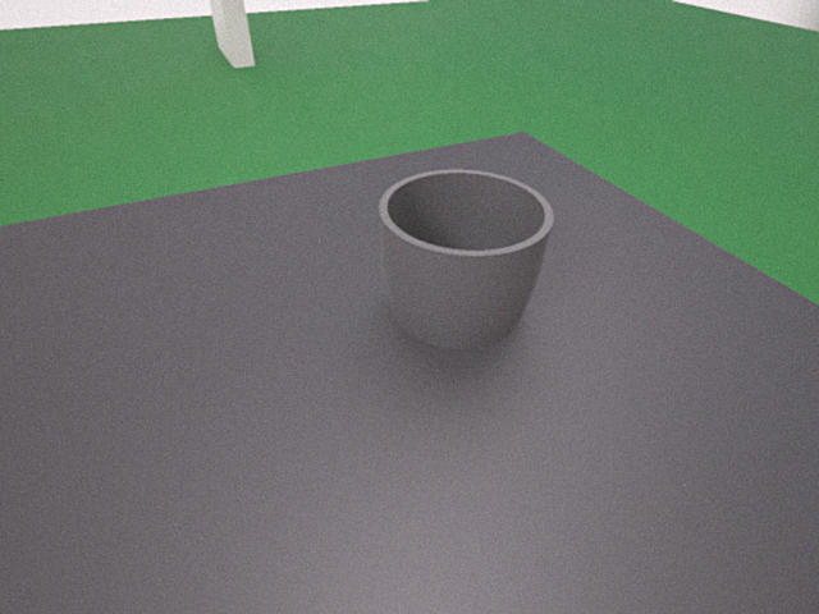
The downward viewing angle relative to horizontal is 40 degrees.
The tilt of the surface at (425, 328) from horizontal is 80 degrees.
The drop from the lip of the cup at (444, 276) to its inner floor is 5.3cm.
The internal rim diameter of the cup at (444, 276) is 7.2cm.
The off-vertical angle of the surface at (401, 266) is 2 degrees.
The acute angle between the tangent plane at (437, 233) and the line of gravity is 6 degrees.
